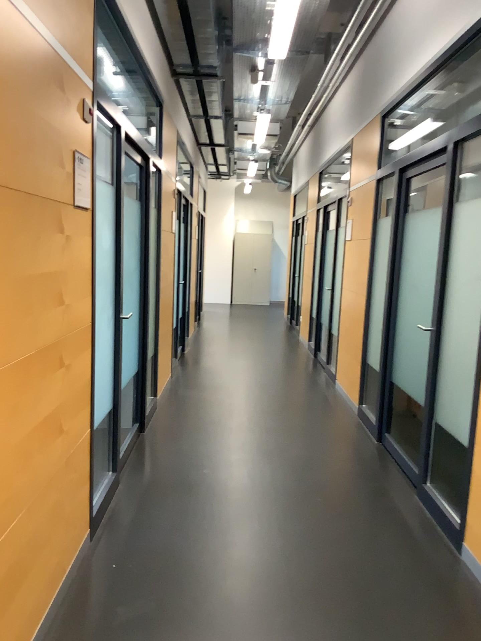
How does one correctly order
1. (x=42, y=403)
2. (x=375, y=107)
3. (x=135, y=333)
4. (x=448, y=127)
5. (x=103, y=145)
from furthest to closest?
(x=375, y=107)
(x=135, y=333)
(x=448, y=127)
(x=103, y=145)
(x=42, y=403)

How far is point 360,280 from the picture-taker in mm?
4742

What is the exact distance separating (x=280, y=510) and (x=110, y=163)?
2086 millimetres

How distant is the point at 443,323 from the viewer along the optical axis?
9.72 feet

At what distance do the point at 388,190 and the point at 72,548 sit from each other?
3267 millimetres

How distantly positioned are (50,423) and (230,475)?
5.48 ft

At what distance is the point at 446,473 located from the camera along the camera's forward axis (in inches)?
132

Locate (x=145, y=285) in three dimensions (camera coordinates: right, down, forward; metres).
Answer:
(-0.72, -0.25, 3.99)

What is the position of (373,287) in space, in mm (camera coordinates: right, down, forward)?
(1101, -256, 4445)

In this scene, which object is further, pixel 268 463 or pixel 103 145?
pixel 268 463

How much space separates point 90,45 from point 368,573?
2.59 metres

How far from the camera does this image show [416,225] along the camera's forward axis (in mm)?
3850

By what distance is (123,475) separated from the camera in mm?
3287

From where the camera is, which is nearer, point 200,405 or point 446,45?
point 446,45

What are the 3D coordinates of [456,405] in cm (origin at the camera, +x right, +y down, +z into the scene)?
(113, 46, 281)

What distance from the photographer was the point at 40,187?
1714 mm

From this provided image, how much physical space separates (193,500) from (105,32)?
2.45 meters

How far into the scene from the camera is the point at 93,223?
2.41 meters

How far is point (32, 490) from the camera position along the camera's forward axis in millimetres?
1771

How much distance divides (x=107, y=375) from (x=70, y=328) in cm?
82

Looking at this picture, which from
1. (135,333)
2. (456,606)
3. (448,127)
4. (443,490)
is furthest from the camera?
(135,333)

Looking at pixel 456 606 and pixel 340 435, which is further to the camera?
pixel 340 435

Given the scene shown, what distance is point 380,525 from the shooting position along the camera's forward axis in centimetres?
282
